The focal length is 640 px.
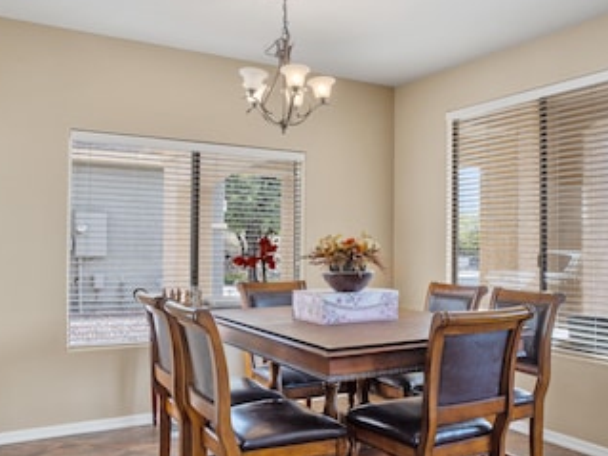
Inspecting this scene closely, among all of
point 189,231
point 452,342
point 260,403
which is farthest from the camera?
point 189,231

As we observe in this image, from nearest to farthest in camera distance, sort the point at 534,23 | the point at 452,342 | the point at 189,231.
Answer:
the point at 452,342
the point at 534,23
the point at 189,231

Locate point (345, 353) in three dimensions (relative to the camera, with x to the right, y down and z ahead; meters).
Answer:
(0.16, 0.47, 2.35)

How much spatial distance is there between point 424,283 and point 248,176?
5.70ft

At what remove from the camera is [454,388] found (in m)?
2.32

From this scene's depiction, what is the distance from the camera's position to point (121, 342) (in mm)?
4606

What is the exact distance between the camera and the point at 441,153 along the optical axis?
5277mm

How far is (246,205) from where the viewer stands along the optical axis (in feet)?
16.8

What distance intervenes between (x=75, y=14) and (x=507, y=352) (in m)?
3.37

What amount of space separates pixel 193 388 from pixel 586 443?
2684 millimetres

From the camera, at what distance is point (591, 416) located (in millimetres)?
3885

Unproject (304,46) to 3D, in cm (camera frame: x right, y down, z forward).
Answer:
(1, -132, 472)

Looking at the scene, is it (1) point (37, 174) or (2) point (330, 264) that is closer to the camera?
(2) point (330, 264)

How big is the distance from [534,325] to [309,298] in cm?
119

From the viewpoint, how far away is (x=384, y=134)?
578 cm

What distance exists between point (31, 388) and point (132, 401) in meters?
0.68

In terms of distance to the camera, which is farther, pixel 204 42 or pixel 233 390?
pixel 204 42

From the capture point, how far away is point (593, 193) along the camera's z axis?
158 inches

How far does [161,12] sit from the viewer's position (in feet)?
13.4

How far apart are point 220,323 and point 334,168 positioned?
258 cm

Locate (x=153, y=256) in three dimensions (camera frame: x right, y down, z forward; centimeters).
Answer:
(-110, 22, 476)

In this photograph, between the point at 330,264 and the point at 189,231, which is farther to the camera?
the point at 189,231

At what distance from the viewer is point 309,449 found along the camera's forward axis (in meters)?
2.43
